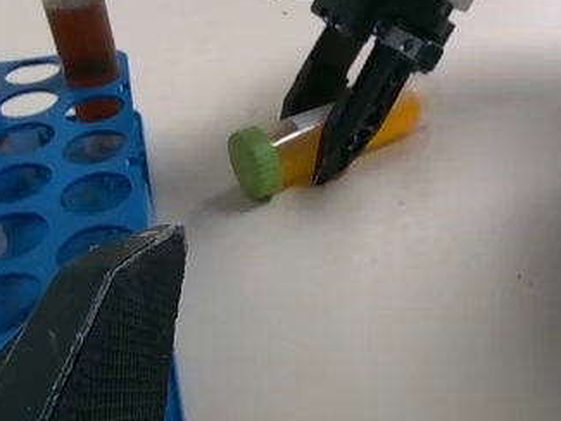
**From the camera, how far is the yellow tube seen at (x=301, y=156)?**
about 33.2 cm

**What's the distance from my viewpoint to the rack seen at (x=31, y=240)?**
about 25.9 cm

**In terms of depth, which comes first from the camera: the surface at (x=35, y=259) or the surface at (x=408, y=6)?**
the surface at (x=35, y=259)

**What's the distance between the surface at (x=370, y=175) and the surface at (x=35, y=259)?**
about 16.8 cm

**Distance from camera: which is greater, the surface at (x=308, y=295) or the surface at (x=403, y=385)?**
the surface at (x=308, y=295)

**How far from the rack seen at (x=31, y=240) is the yellow tube seen at (x=301, y=156)?**
about 13.2 cm

**At what distance from the camera does the surface at (x=370, y=175) appear?**
about 34.2 cm

